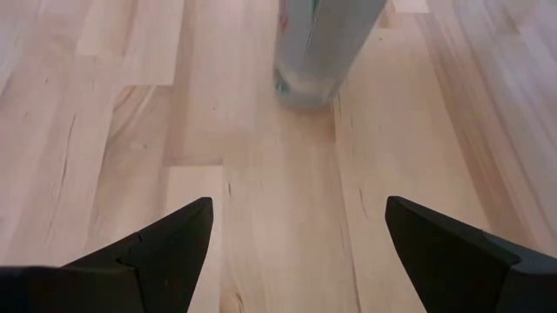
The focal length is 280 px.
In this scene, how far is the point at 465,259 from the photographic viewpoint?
6.8 centimetres

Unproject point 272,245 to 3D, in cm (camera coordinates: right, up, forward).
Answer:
(-0.3, -6.1, 19.9)

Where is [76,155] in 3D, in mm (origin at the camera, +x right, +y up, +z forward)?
(-154, 2, 215)

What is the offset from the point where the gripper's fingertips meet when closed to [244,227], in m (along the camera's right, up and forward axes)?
(-0.034, -0.031, 0.093)

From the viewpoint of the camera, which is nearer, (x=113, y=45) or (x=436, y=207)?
(x=436, y=207)

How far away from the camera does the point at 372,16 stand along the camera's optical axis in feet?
0.562

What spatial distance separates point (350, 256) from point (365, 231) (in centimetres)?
2.2

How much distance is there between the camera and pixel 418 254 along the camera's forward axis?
0.087m

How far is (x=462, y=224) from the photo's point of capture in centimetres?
7.9

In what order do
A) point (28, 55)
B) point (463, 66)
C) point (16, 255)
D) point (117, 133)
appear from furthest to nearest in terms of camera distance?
point (463, 66) > point (28, 55) > point (117, 133) > point (16, 255)

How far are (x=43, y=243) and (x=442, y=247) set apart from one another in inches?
9.14

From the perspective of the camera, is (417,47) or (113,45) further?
(417,47)

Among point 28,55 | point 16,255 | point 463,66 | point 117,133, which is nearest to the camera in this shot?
point 16,255

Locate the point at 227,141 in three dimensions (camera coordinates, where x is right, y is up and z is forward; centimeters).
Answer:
(-4.0, 1.4, 23.0)

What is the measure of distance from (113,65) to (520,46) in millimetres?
415

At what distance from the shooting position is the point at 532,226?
0.219 m

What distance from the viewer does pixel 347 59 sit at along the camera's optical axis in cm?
20.1

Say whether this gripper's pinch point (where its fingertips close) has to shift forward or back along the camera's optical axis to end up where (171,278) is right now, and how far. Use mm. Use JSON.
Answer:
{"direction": "back", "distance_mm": 35}

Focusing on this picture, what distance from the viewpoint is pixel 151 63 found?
0.258m

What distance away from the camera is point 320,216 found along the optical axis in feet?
0.689

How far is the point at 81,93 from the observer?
9.38 inches

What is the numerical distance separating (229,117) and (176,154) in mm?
53

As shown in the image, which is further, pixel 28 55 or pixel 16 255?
pixel 28 55

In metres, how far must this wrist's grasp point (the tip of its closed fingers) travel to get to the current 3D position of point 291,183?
0.110

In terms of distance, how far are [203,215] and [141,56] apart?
0.737ft

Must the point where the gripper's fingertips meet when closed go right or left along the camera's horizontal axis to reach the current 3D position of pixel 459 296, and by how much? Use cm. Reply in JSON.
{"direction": "right", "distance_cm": 3.5}

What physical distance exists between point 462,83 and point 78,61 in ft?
1.186
